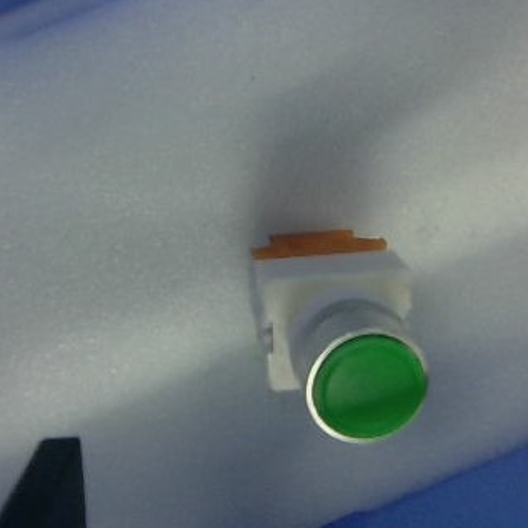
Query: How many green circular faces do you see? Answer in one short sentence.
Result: I see one green circular face.
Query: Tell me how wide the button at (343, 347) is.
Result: The button at (343, 347): about 2.9 centimeters.
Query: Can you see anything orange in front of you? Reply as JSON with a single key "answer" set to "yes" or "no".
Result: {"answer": "yes"}
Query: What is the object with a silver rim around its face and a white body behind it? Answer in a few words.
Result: A push button
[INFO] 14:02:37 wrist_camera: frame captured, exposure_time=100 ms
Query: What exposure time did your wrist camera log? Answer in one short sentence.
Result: The logged exposure time was 100 ms.
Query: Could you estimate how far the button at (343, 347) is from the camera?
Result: Maybe 18.4 centimeters.
